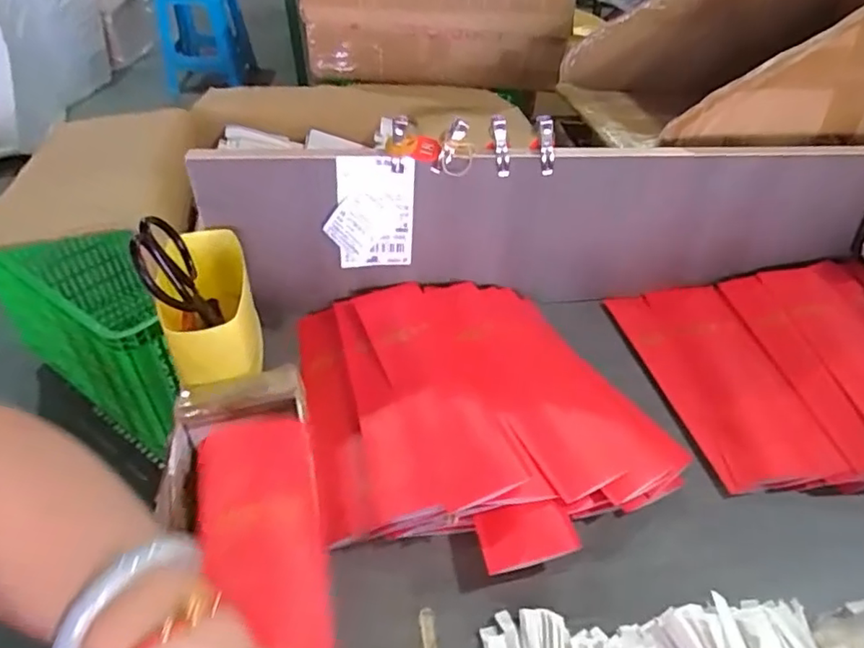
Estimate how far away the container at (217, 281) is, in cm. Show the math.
Edges: (187, 233), (224, 382)
Physical size ~ 14.5 cm
Size in pixels = sqrt((224 - 187)**2 + (382 - 233)**2) = 154 px
Focal length ~ 580 px
Depth = focal length * physical size / size in pixels = 580 * 14.5 / 154 = 54.6 cm
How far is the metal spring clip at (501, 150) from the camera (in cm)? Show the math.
Edges: (497, 114), (503, 177)
Physical size ~ 6.4 cm
Size in pixels = sqrt((503 - 497)**2 + (177 - 114)**2) = 63 px
Depth = focal length * physical size / size in pixels = 580 * 6.4 / 63 = 58.9 cm
